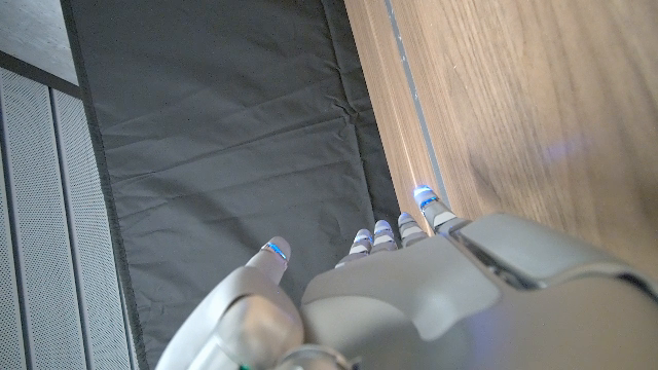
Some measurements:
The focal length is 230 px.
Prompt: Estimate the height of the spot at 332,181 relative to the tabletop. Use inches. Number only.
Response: 5.6

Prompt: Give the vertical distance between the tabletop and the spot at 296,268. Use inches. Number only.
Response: 11.7

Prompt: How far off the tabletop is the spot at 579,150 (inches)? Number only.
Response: 0.0

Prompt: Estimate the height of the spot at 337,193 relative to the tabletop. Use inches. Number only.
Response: 5.4

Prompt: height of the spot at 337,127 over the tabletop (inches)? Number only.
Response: 3.7

